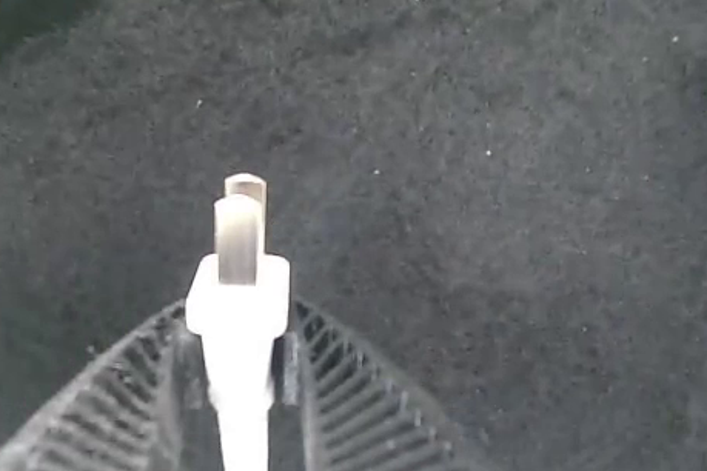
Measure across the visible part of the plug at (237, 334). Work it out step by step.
Physical size ≈ 1.4 cm
Endpoints: (196, 334), (282, 334)
Apparent size = 282 - 196 = 86 px
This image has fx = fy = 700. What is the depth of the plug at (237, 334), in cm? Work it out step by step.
Depth = focal length · physical size / apparent size = 700 · 1.4 / 86 = 11.4 cm
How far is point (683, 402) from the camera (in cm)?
15.9
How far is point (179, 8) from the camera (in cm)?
15.3
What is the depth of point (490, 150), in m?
0.157
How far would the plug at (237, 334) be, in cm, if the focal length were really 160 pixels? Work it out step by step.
Depth = focal length · physical size / apparent size = 160 · 1.4 / 86 = 2.6 cm
